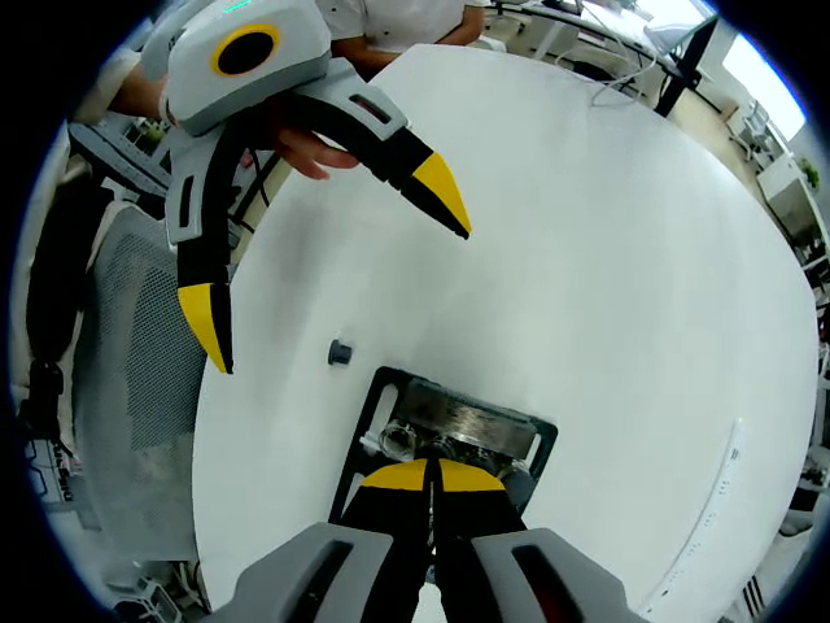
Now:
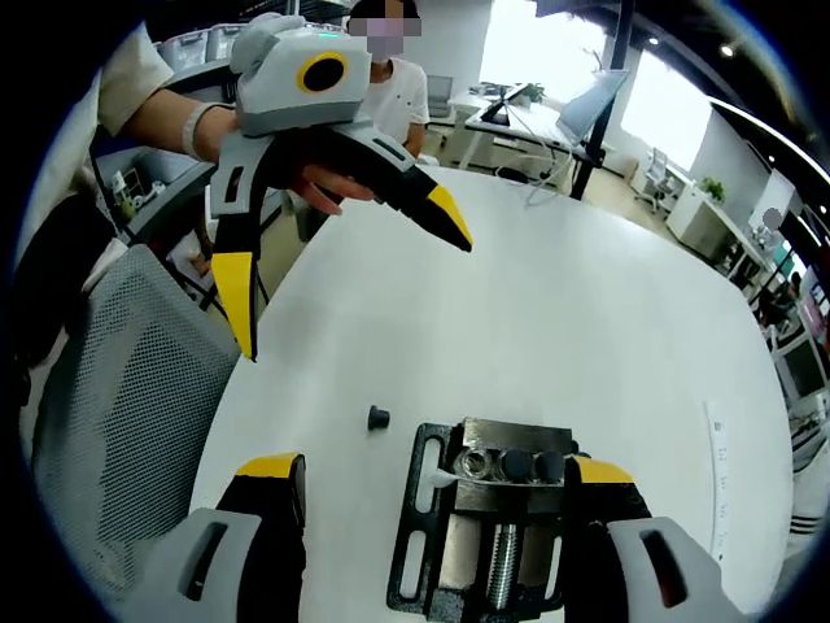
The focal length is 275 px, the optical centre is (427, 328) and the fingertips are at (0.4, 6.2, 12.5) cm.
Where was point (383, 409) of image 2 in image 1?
[346, 345]
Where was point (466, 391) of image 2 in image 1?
[455, 346]
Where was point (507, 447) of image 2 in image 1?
[448, 430]
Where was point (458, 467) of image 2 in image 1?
[381, 440]
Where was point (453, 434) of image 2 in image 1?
[406, 389]
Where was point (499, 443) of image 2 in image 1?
[440, 424]
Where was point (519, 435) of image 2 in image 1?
[468, 420]
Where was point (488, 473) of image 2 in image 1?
[412, 454]
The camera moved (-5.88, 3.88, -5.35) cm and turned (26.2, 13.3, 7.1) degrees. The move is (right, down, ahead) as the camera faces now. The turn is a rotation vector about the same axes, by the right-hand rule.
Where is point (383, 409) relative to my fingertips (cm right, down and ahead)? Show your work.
In image 1: (346, 345)
Lens distortion: small
With the camera's turn undone = (346, 345) rotated by (-26.2, -13.3, -7.1) degrees = (260, 515)
Parallax in x = 260 - 383 = -123 px
Pixels from centre = 260 - 427 = -167 px
Depth = (focal length * move right - pixels from centre * move ahead) / parallax = (275 * (-5.88) - (-167) * (-5.35)) / (-123) = (-1617 - 893.45) / (-123) = -2510.45 / (-123) = 20.4 cm
Right of the camera ~ -3.4 cm
Down from the camera ~ 6.2 cm
From the fingertips = (right, down, depth) - fingertips = (-3.4, 6.2, 20.4) - (0.4, 6.2, 12.5) = (-3.8, 0.0, 7.9) cm
Between the fingers? no
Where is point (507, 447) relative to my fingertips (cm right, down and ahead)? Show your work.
In image 1: (448, 430)
Lens distortion: small
With the camera's turn undone = (448, 430) rotated by (-26.2, -13.3, -7.1) degrees = (406, 619)
Parallax in y = 619 - 447 = 172 px
Pixels from centre = 619 - 328 = 291 px
Depth = (focal length * move down - pixels from centre * move ahead) / parallax = (275 * 3.88 - 291 * (-5.35)) / 172 = (1067 - (-1556.85)) / 172 = 2623.85 / 172 = 15.3 cm
Right of the camera ~ 4.9 cm
Down from the camera ~ 7.3 cm
From the fingertips = (right, down, depth) - fingertips = (4.9, 7.3, 15.3) - (0.4, 6.2, 12.5) = (4.5, 1.1, 2.8) cm
Between the fingers? no
